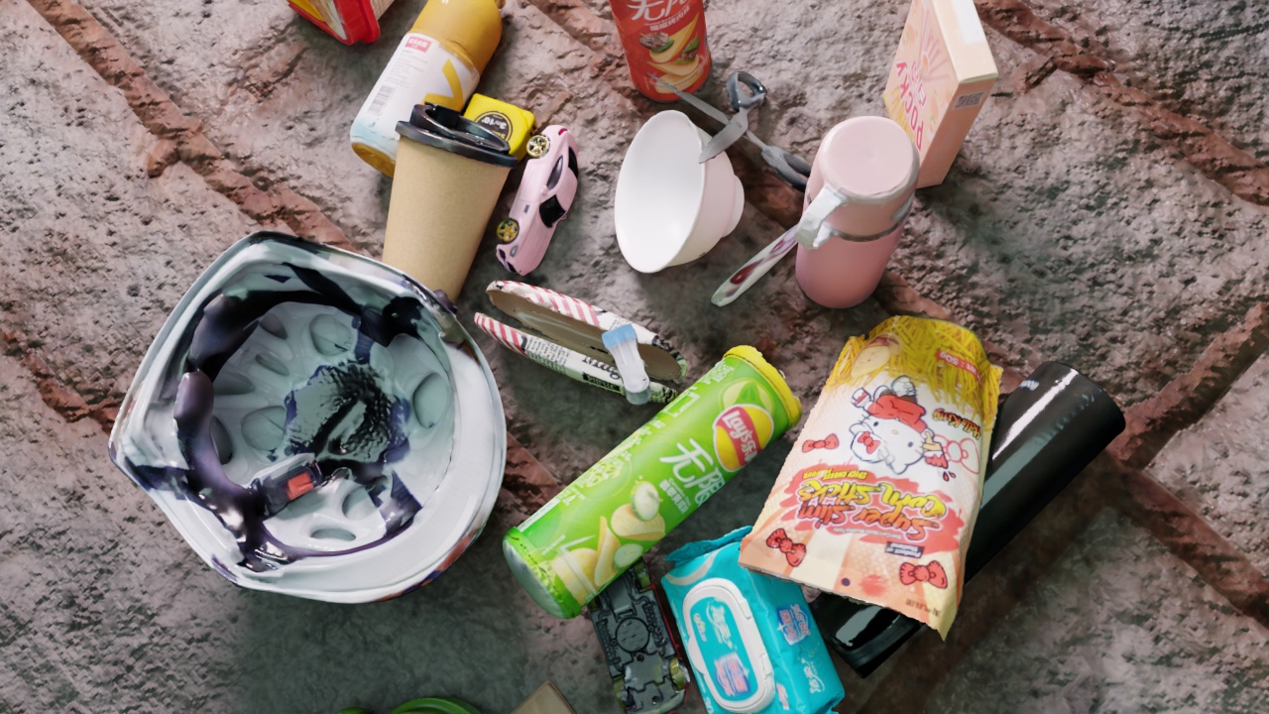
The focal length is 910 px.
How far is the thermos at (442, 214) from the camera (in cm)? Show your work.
Edges: (467, 118), (401, 271)
True size across the line of sight ≈ 12.6 cm
Size in the image = √((467 − 401)² + (271 − 118)²) = 167 px
Depth = focal length × true size / size in the image = 910 × 12.6 / 167 = 68.7 cm
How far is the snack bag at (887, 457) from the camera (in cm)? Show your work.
Edges: (942, 320), (843, 597)
True size across the line of sight ≈ 18.9 cm
Size in the image = √((942 − 843)² + (597 − 320)²) = 294 px
Depth = focal length × true size / size in the image = 910 × 18.9 / 294 = 58.5 cm
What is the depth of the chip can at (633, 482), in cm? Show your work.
Edges: (524, 588), (782, 377)
True size across the line of sight ≈ 22.7 cm
Size in the image = √((782 − 524)² + (588 − 377)²) = 333 px
Depth = focal length × true size / size in the image = 910 × 22.7 / 333 = 62.0 cm
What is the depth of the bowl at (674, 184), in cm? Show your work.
Edges: (674, 109), (674, 266)
True size across the line of sight ≈ 11.7 cm
Size in the image = 266 − 109 = 157 px
Depth = focal length × true size / size in the image = 910 × 11.7 / 157 = 67.8 cm
